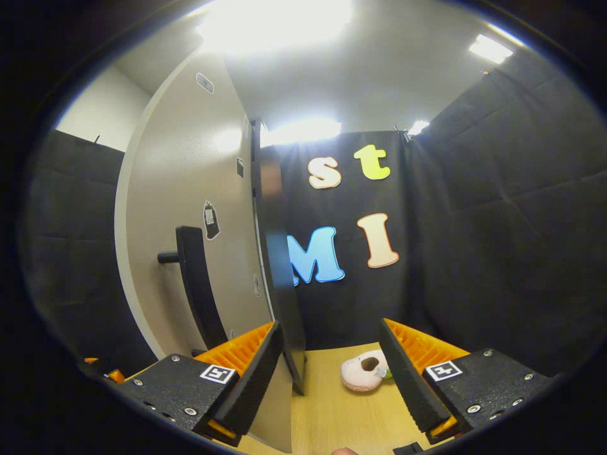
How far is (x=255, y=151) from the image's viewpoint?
1.498ft

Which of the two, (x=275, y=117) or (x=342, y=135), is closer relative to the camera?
(x=342, y=135)

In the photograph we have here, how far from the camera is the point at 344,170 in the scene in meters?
1.102

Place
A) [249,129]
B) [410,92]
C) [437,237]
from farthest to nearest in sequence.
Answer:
[410,92] > [437,237] > [249,129]

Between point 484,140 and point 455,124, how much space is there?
0.222 meters

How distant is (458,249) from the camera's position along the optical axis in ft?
2.292

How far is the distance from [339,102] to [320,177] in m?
1.816

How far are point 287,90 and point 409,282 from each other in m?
2.460

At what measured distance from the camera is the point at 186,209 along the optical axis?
189 millimetres

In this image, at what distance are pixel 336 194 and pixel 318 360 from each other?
2.977 feet

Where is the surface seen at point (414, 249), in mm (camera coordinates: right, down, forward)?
(568, 131, 927)

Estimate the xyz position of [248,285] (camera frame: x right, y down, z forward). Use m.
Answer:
(-0.101, 0.117, 0.343)

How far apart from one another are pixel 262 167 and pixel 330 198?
63.7cm

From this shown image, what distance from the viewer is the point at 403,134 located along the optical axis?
1149mm

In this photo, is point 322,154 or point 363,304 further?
point 322,154

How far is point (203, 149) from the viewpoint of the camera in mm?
228

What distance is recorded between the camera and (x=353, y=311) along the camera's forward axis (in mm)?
906

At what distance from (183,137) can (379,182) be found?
1.059m

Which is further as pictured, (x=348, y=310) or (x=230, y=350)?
(x=348, y=310)

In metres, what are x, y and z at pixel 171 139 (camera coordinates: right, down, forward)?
(-0.135, -0.098, 0.152)

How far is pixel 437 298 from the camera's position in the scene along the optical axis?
0.762 meters

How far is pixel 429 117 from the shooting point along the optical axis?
2.106 metres

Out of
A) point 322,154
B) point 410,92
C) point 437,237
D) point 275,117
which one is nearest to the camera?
point 437,237
